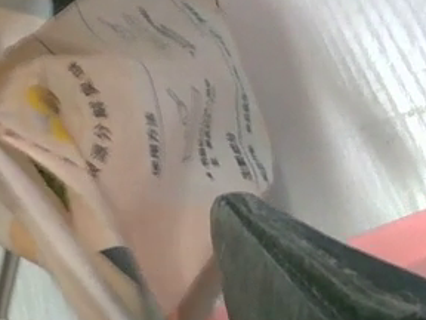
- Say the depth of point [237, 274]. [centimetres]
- about 13.5 cm
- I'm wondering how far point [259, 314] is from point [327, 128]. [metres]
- about 0.185 m
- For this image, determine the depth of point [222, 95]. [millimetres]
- about 224 mm
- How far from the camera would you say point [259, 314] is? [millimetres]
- about 122 mm
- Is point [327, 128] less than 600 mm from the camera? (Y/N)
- Y
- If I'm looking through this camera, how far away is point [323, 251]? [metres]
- about 0.114 m
